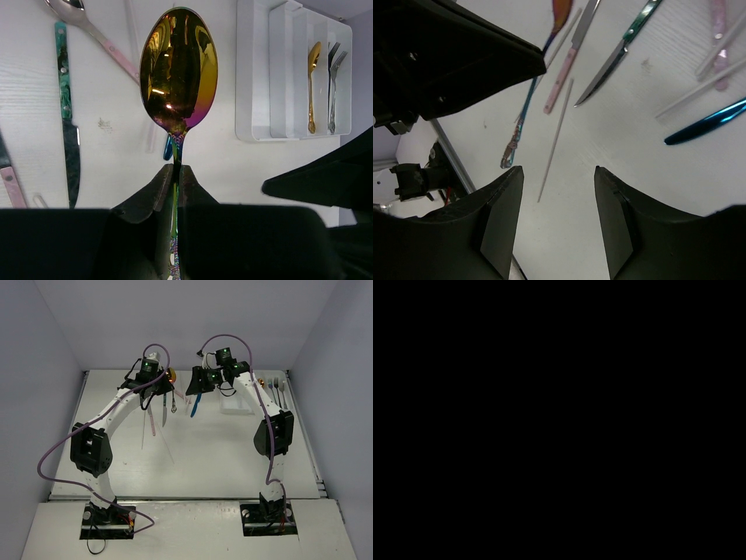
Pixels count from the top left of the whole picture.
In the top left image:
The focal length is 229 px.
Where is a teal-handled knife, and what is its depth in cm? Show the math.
Position in the image: (66, 117)
Opposite edges: (61, 22), (76, 200)
Span in the image = √((76 - 61)² + (200 - 22)²) = 179 px
True span ≈ 22.0 cm
Depth = focal length · true span / span in the image = 229 · 22.0 / 179 = 28.1 cm
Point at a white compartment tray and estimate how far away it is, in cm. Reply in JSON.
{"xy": [250, 71], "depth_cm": 39.1}
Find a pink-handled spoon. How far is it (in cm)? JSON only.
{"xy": [110, 44], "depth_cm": 30.1}
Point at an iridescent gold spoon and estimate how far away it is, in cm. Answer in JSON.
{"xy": [179, 67], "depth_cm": 12.1}
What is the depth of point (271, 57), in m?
0.460
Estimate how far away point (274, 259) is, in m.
0.029
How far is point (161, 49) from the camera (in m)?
0.119
